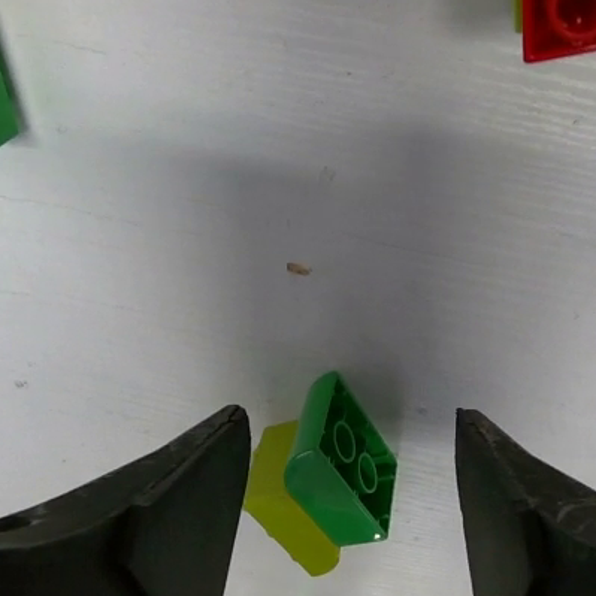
[request] what's the side-to-side gap from the fingers to the green-on-yellow lego seen at x=268, y=502
A: 0.026 m to the left B: 0.026 m to the right
[reply] A
